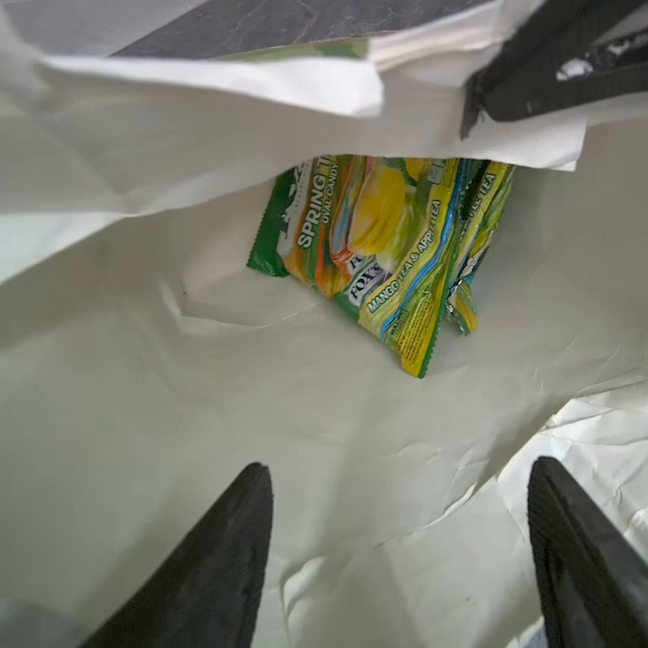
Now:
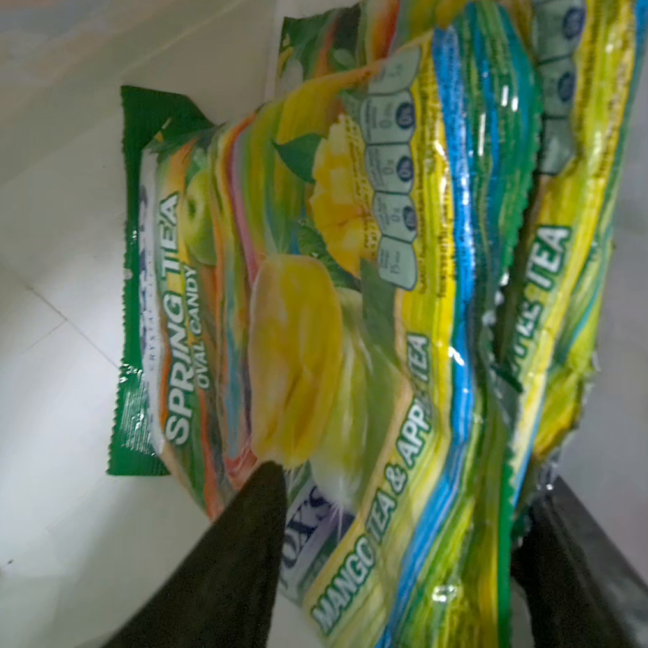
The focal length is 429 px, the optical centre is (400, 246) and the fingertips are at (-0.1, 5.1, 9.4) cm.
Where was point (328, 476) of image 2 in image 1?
[384, 259]
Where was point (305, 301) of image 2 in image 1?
[389, 188]
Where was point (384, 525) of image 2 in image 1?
[405, 273]
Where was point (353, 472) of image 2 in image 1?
[395, 257]
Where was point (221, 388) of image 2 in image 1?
[334, 223]
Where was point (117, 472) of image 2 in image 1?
[251, 266]
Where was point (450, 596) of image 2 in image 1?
[425, 294]
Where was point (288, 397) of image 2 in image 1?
[370, 229]
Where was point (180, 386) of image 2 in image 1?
[311, 221]
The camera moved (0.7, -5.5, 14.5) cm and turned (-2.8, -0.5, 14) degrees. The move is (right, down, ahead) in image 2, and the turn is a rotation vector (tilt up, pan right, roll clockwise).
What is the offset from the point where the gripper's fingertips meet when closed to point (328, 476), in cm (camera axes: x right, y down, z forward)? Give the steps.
Match in image 1: (384, 259)
Lens distortion: small
Corrected for the turn = (384, 259) rotated by (2.8, 0.5, -14) degrees = (389, 241)
Disparity in y = 241 - 476 = -235 px
Pixels from centre = 241 - 246 = -5 px
Depth = (focal length · move down - pixels from centre · move ahead) / disparity = (429 · (-5.5) - (-5) · 14.5) / (-235) = (-2359.5 - (-72.5)) / (-235) = -2287 / (-235) = 9.7 cm
Right of the camera ≈ -1.6 cm
Down from the camera ≈ 4.9 cm
From the fingertips = (right, down, depth) - fingertips = (-1.6, 4.9, 9.7) - (-0.1, 5.1, 9.4) = (-1.5, -0.2, 0.3) cm
Is that point where the fingertips would close? yes
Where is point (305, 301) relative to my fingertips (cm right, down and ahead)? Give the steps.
Match in image 1: (389, 188)
Lens distortion: small, but non-square pixels can throw off triangulation
Depth ≈ 10.0 cm
Right of the camera = (x - centre x) · depth / focal length = (305 - 400) · 10.0 / 429 = -2.2 cm
Down from the camera = (y - centre y) · depth / focal length = (301 - 246) · 10.0 / 429 = 1.3 cm
From the fingertips = (right, down, depth) - fingertips = (-2.2, 1.3, 10.0) - (-0.1, 5.1, 9.4) = (-2.1, -3.8, 0.6) cm
Is that point where the fingertips would close? no
